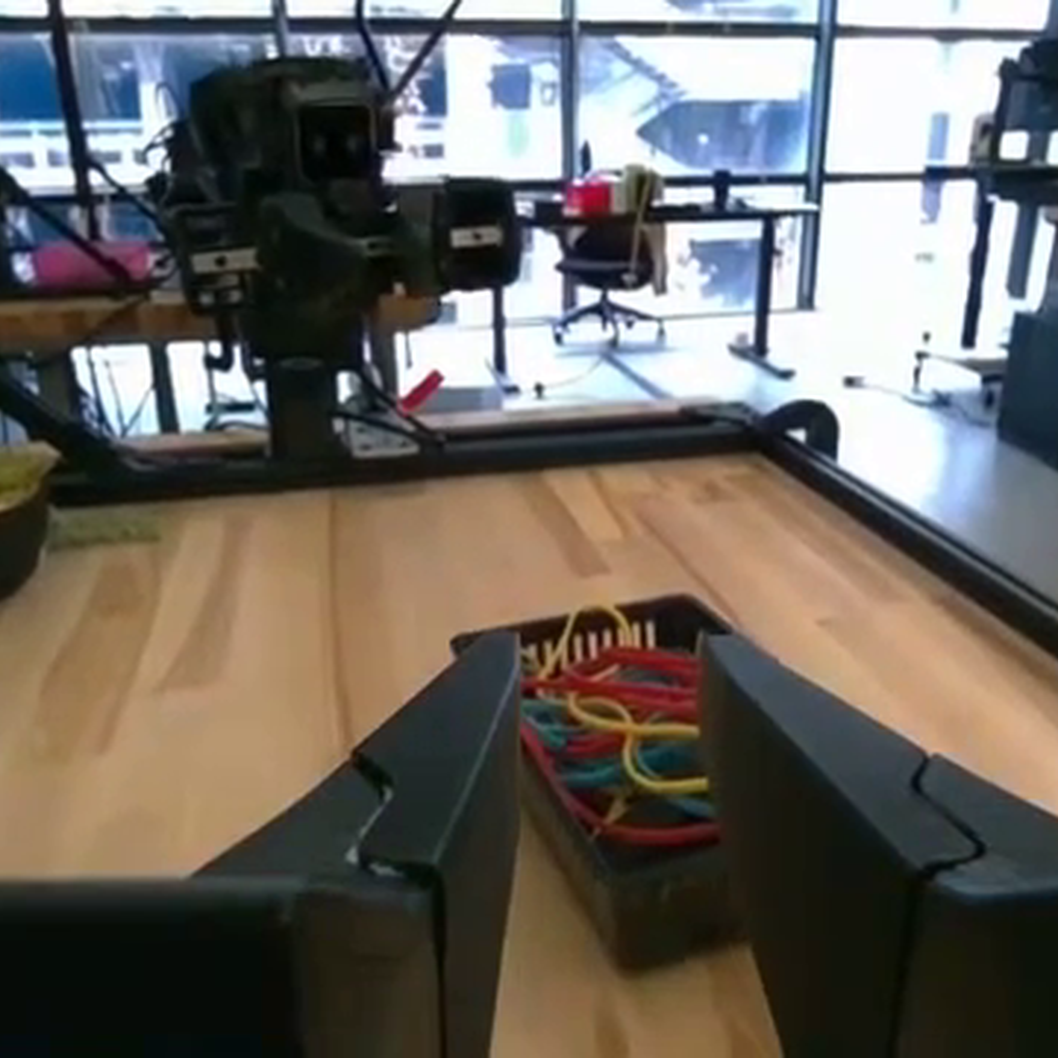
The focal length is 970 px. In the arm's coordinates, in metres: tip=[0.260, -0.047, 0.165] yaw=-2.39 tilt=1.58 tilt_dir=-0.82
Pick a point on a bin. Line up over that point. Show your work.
Bin: at (618, 886)
Where the gripper would land: below the image
Error right in the image ≈ 0.005 m
Error up in the image ≈ 0.130 m
Image right, in the arm's axes = (cos(yaw), sin(yaw)) = (cos(-2.39), sin(-2.39)) = (-0.731, -0.683)
Image up, in the arm's axes = (-sin(yaw), cos(yaw)) = (0.683, -0.731)
Move = error right × image right + error up × image up = 0.005 × (-0.731, -0.683) + 0.130 × (0.683, -0.731) = (0.085, -0.098) m
New position = tip + move = (0.260, -0.047) + (0.085, -0.098) = (0.345, -0.145) m
Length of the move = √(0.085² + (-0.098)²) = 0.130 m
Lined up to begin with (within 0.02 m)? 0.130 ≥ 0.02, so no
